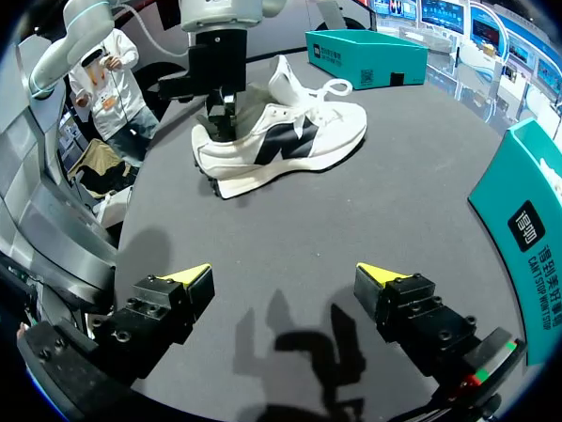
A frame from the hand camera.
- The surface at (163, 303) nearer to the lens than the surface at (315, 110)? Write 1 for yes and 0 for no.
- 1
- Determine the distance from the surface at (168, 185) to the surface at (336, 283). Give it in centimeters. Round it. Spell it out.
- thirty-five centimetres
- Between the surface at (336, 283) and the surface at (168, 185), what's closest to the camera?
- the surface at (336, 283)
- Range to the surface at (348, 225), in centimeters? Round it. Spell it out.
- twenty-four centimetres
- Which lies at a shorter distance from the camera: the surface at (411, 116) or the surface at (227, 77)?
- the surface at (227, 77)
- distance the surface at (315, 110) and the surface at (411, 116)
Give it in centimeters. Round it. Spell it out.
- twenty-eight centimetres
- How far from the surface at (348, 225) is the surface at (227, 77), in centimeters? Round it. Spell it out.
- twenty-three centimetres
